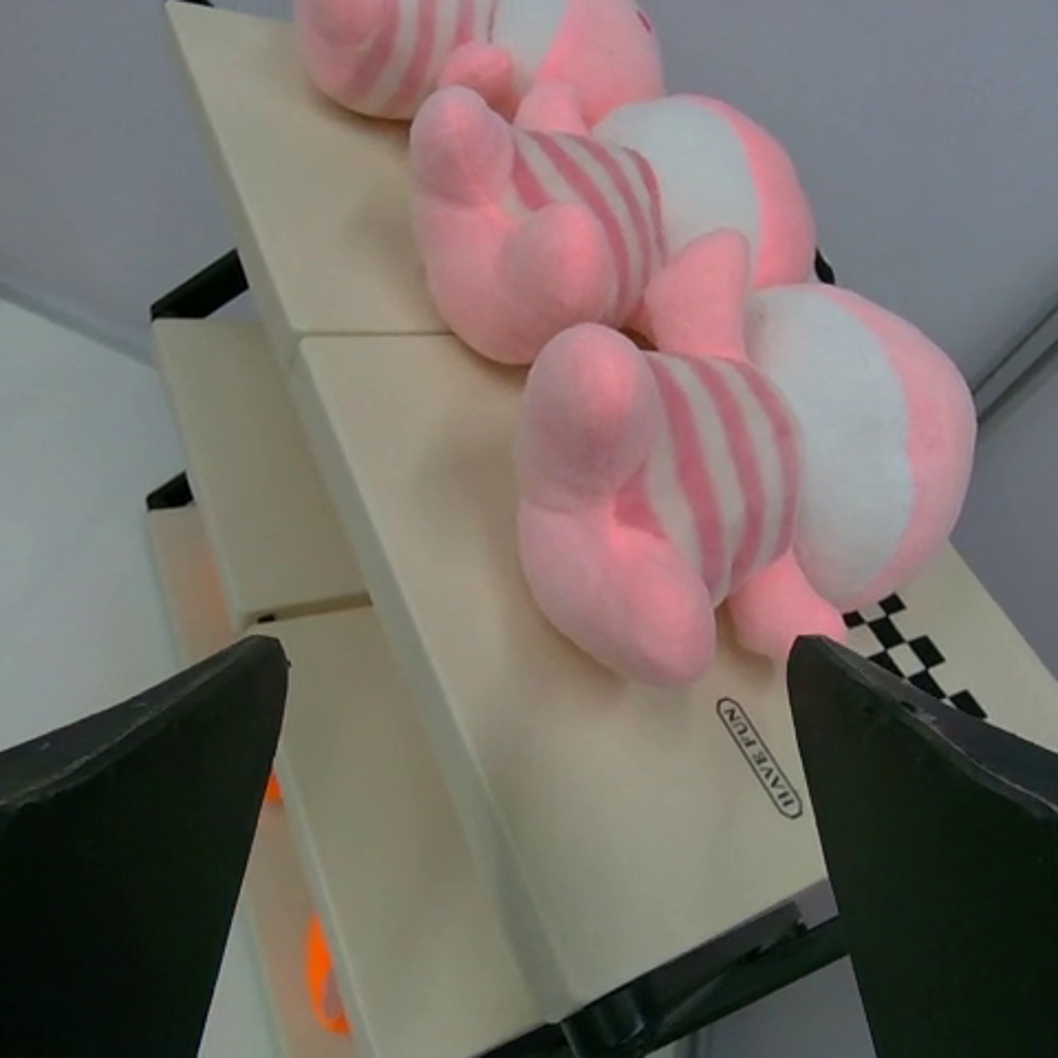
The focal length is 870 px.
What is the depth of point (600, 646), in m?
0.232
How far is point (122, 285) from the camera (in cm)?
80.5
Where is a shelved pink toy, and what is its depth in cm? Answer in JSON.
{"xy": [790, 483], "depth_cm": 25.4}
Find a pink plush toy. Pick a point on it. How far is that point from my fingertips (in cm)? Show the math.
Where the fingertips would meet: pixel (535, 653), depth ~ 14.9 cm
Pink plush toy: pixel (378, 56), depth ~ 35.7 cm
Ahead = object depth - fingertip depth = 35.7 - 14.9 = 20.8 cm
Right of the fingertips ~ -7.1 cm
Down from the fingertips ~ -22.0 cm
Distance = sqrt(ahead**2 + right**2 + down**2) = sqrt(20.8**2 + (-7.1)**2 + (-22.0)**2) = 31.1 cm
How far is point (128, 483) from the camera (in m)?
0.739
